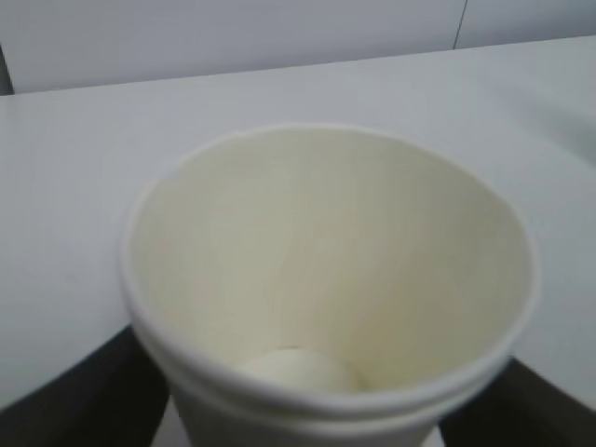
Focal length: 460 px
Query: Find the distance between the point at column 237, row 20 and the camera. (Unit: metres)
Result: Its depth is about 0.34 m.
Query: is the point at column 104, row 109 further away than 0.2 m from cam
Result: yes
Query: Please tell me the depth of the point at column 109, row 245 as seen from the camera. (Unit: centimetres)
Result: That's 19 cm.
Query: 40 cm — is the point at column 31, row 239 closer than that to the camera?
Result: yes
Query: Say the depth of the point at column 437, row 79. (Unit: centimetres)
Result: 38 cm, roughly.
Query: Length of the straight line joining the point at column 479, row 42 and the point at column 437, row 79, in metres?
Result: It's about 0.14 m.
